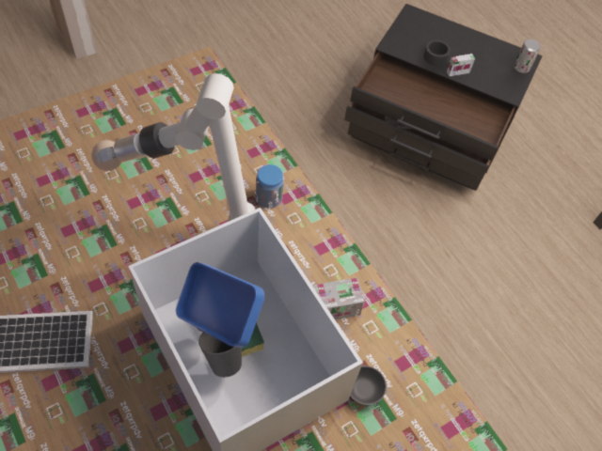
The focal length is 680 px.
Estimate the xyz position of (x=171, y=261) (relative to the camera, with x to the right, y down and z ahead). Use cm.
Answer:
(-27.0, 7.6, 141.8)

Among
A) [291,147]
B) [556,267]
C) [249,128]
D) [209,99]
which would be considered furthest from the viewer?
[291,147]

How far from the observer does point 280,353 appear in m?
1.508

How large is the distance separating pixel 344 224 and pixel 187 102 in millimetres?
1040

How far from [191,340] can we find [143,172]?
0.491m

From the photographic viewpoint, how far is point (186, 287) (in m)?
1.370

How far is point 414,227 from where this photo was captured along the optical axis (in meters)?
2.759

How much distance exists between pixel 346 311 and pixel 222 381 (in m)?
0.316

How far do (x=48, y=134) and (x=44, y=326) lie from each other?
0.567m

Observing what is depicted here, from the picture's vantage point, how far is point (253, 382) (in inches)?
57.76

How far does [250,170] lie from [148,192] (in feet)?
0.883

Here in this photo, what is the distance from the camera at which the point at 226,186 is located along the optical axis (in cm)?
145.3

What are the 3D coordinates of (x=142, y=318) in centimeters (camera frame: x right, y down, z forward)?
(-35.8, 21.1, 153.3)

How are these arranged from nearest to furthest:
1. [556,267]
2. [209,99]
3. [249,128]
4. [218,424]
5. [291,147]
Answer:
[209,99], [218,424], [249,128], [556,267], [291,147]

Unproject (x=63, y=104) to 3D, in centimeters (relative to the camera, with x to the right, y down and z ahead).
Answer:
(-65.1, -33.1, 185.9)

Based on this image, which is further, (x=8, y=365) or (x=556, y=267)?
(x=556, y=267)

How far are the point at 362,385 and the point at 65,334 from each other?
2.159ft

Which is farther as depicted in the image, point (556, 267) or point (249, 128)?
point (556, 267)

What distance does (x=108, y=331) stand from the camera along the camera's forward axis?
1512mm

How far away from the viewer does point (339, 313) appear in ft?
5.045

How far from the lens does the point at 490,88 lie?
2627 mm

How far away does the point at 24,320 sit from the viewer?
4.907 feet

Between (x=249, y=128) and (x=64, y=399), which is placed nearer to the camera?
(x=64, y=399)
